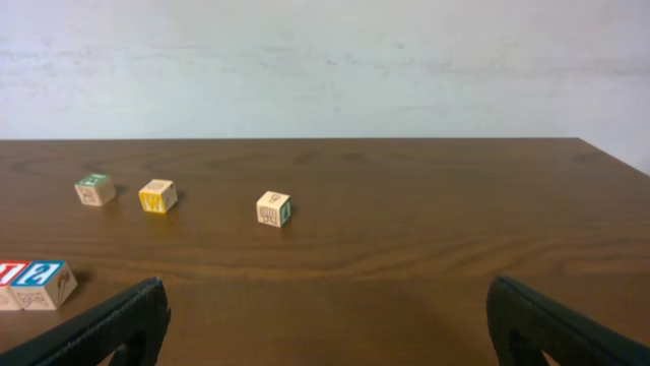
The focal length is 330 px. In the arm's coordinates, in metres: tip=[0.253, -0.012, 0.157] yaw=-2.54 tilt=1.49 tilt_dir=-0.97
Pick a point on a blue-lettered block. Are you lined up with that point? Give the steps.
Blue-lettered block: at (44, 285)
Where the gripper would land if lowered vertically: below the image
Error right in the image ≈ -0.232 m
Error up in the image ≈ 0.127 m
Image right, in the arm's axes = (cos(yaw), sin(yaw)) = (cos(-2.54), sin(-2.54)) = (-0.824, -0.566)
Image up, in the arm's axes = (-sin(yaw), cos(yaw)) = (0.566, -0.824)
Move = error right × image right + error up × image up = -0.232 × (-0.824, -0.566) + 0.127 × (0.566, -0.824) = (0.263, 0.027) m
Goal = tip + move = (0.253, -0.012) + (0.263, 0.027) = (0.516, 0.015) m
Distance to move = √(0.263² + 0.027²) = 0.264 m
Lined up (within 0.02 m)? 0.264 ≥ 0.02, so no
